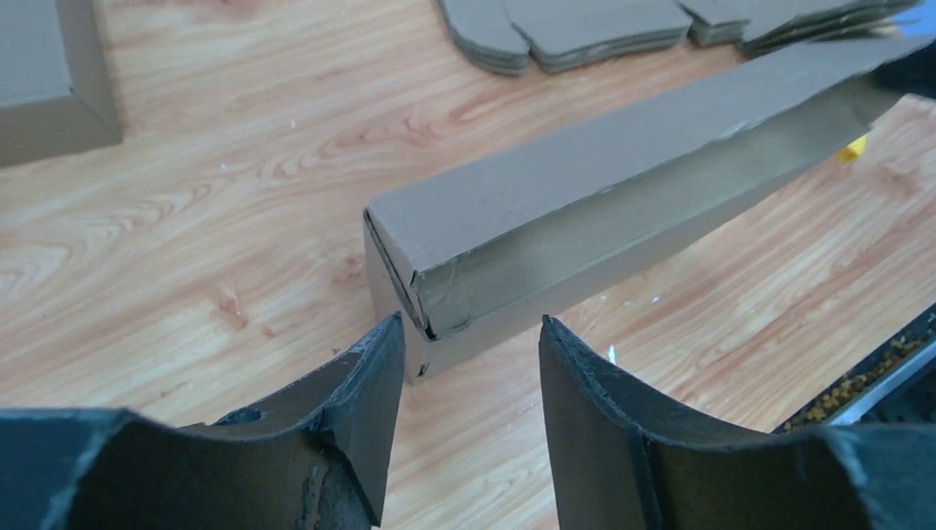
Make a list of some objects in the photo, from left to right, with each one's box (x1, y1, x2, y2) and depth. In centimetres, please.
flattened gray cardboard: [0, 0, 121, 167], 30.3 cm
yellow object: [838, 136, 866, 162], 46.9 cm

